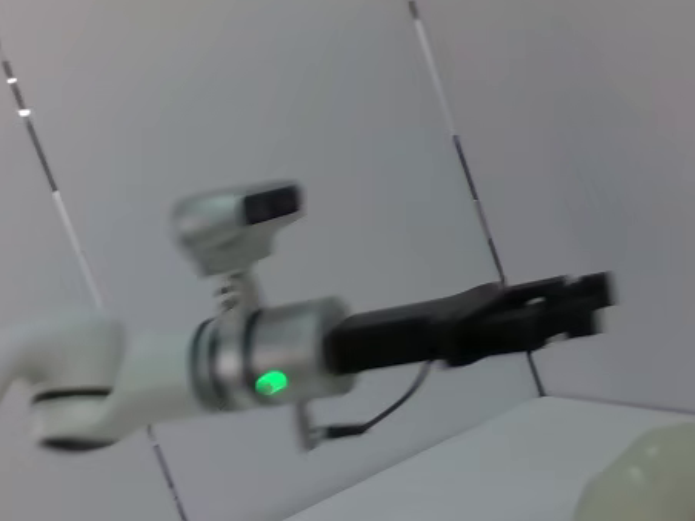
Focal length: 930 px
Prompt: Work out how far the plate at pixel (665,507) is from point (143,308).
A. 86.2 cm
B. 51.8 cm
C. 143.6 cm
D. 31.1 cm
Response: B

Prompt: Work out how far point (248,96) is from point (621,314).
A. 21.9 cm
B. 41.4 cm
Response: B

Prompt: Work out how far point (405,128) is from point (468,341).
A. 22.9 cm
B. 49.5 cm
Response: B

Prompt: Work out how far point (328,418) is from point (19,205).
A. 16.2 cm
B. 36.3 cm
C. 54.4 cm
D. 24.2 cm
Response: B

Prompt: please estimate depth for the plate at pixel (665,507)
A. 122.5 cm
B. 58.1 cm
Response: B

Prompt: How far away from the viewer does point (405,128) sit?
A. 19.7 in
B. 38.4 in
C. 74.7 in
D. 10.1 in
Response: B

